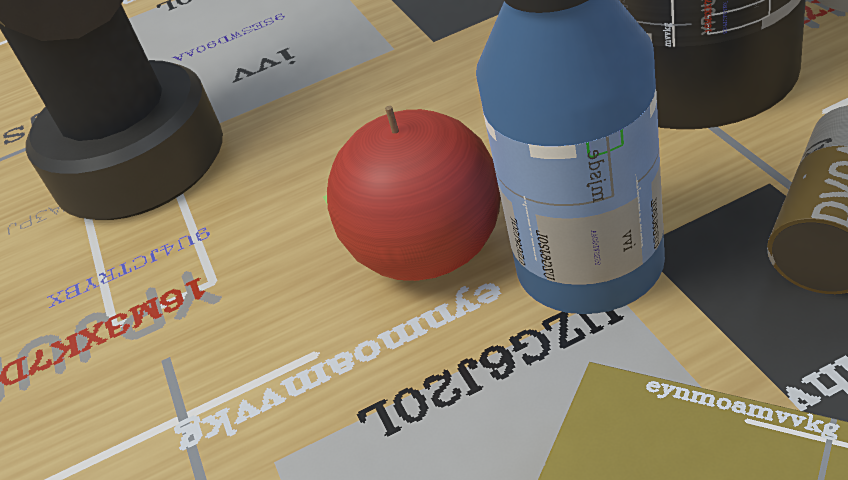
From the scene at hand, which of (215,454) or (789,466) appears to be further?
(215,454)

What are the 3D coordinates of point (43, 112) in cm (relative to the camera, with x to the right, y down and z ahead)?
(-17.9, -6.0, 43.5)

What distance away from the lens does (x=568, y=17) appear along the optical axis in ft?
0.843

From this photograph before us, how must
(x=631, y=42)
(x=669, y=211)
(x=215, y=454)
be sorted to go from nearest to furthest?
(x=631, y=42) → (x=215, y=454) → (x=669, y=211)

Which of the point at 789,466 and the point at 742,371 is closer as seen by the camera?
the point at 789,466

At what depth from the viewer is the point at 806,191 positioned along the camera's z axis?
29.8cm

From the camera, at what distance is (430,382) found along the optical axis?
0.314 metres

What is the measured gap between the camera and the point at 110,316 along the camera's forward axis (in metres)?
0.373

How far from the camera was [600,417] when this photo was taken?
245mm

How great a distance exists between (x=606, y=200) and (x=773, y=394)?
7.8 cm

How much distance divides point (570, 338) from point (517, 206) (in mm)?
50

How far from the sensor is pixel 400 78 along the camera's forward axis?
456mm

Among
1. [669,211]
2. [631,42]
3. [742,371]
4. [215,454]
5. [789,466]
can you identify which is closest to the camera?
[789,466]

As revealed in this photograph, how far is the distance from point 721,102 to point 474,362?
0.151 meters

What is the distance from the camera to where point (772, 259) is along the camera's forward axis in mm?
306

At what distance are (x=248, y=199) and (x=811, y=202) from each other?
0.232 m

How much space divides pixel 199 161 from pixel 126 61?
54mm

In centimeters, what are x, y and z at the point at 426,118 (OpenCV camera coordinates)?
(0.1, -4.3, 32.6)

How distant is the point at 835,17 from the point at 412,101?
0.639ft

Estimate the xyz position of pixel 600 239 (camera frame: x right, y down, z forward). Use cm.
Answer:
(5.7, 0.0, 29.7)

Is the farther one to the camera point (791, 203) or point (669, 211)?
point (669, 211)

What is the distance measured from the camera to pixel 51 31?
35.8cm

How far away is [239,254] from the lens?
1.261 feet
